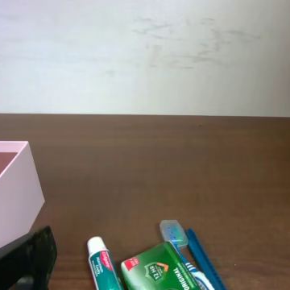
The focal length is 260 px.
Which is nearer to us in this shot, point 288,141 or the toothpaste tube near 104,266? toothpaste tube near 104,266
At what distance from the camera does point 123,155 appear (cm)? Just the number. 47.6
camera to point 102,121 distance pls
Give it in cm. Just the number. 60.6
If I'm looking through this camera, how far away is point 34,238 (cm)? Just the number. 8.8
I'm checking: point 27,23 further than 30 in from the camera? No.
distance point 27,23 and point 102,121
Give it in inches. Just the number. 9.4
